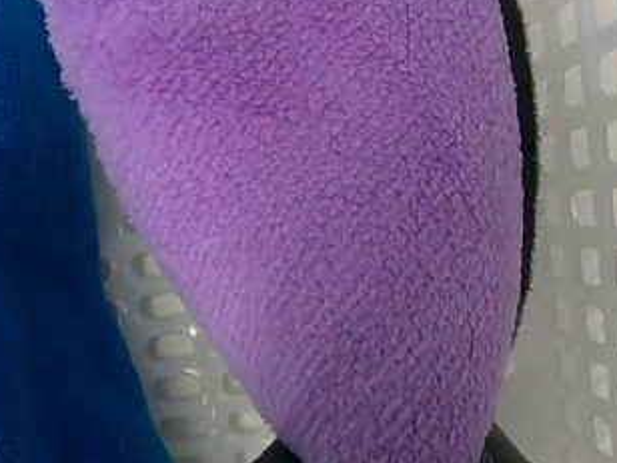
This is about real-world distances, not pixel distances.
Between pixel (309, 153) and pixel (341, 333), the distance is 2.1cm.
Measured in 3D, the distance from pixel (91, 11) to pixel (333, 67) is 2.7cm.
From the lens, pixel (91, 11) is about 9.2cm away.
